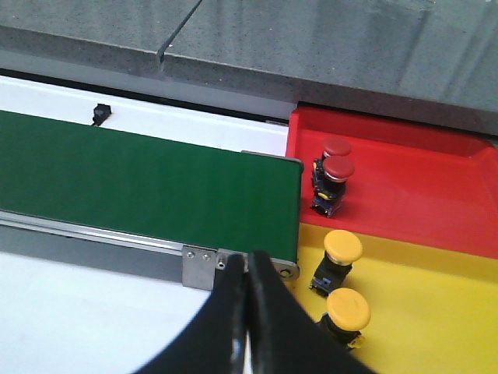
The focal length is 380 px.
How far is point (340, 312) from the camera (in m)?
0.32
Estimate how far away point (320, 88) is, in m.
0.58
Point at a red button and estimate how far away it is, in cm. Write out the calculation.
Position in the image: (336, 146)
Edges: (323, 145), (350, 145)
Size in the image = 350 − 323 = 27 px
Real size ≈ 3.5 cm
Distance from the camera = focal length × real size ÷ size in the image = 380 × 3.5 ÷ 27 = 49.3 cm
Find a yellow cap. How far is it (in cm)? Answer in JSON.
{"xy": [348, 308], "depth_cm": 32.8}
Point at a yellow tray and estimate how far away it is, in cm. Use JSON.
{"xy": [431, 296], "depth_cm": 43.0}
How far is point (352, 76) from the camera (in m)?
0.60
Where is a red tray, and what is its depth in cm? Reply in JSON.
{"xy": [422, 186], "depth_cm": 56.6}
